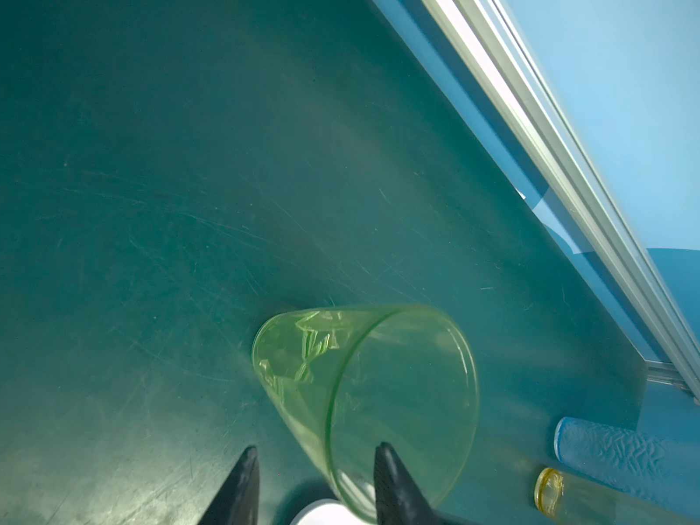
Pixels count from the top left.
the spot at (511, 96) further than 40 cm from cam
no
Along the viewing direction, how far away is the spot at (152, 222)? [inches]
7.2 in
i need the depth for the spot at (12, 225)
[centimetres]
14.5 cm
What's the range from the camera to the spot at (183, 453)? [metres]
0.186 m
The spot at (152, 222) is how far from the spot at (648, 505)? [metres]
0.580 m
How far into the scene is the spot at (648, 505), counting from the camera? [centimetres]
36.1 cm
